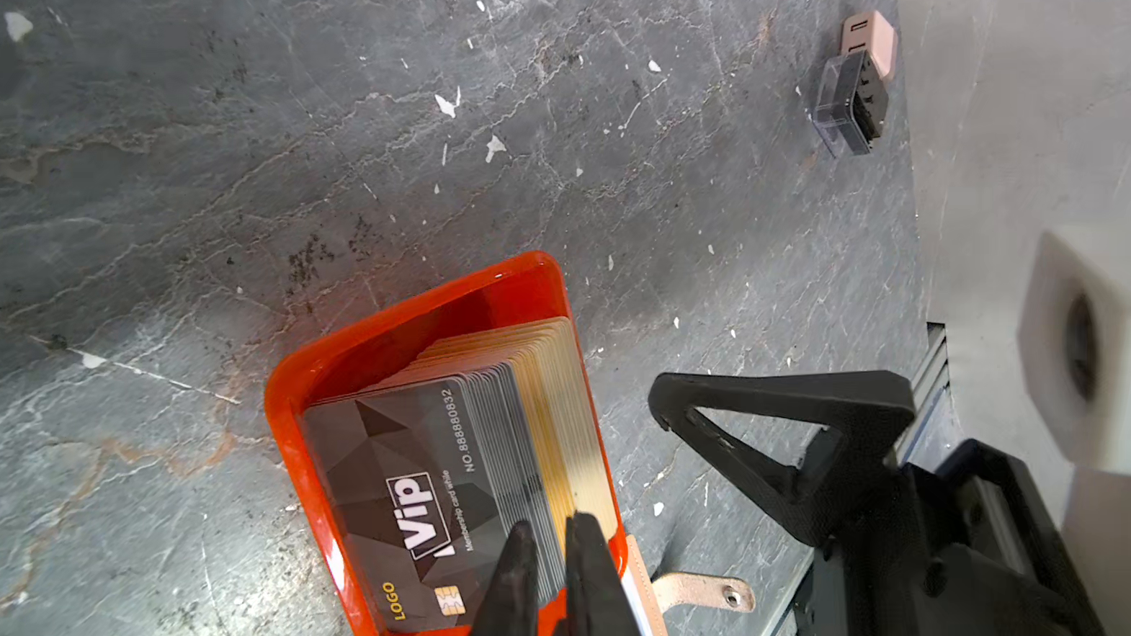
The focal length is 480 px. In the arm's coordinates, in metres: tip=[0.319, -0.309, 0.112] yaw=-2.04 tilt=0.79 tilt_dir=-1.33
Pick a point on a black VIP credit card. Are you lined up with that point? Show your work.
Black VIP credit card: pixel (395, 444)
Going straight down, the gripper lands at: (410, 452)
Error right in the image: about -0.003 m
Error up in the image: about 0.002 m
Image right, in the arm's axes = (cos(yaw), sin(yaw)) = (cos(-2.04), sin(-2.04)) = (-0.452, -0.892)
Image up, in the arm's axes = (-sin(yaw), cos(yaw)) = (0.892, -0.452)
Move = error right * image right + error up * image up = -0.003 * (-0.452, -0.892) + 0.002 * (0.892, -0.452) = (0.003, 0.002) m
Target = tip + move = (0.319, -0.309) + (0.003, 0.002) = (0.322, -0.307) m
Distance to move = sqrt(0.003^2 + 0.002^2) = 0.004 m
Lined up (within 0.02 m)? 0.004 < 0.02, so yes
